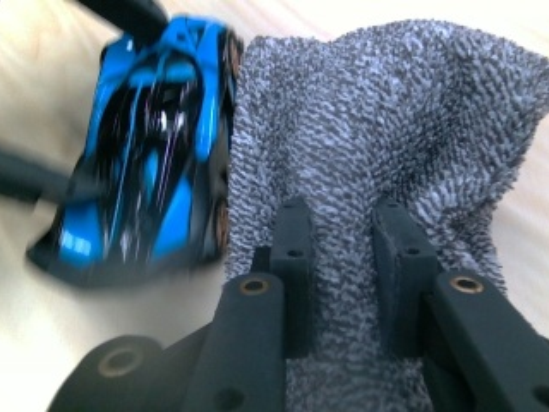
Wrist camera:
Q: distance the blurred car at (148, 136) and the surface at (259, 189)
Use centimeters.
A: The distance is about 8.1 cm.
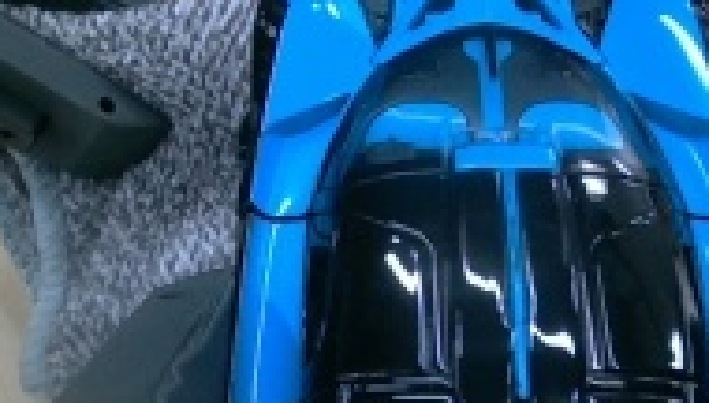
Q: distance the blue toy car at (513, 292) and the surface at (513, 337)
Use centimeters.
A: The distance is about 0.4 cm.
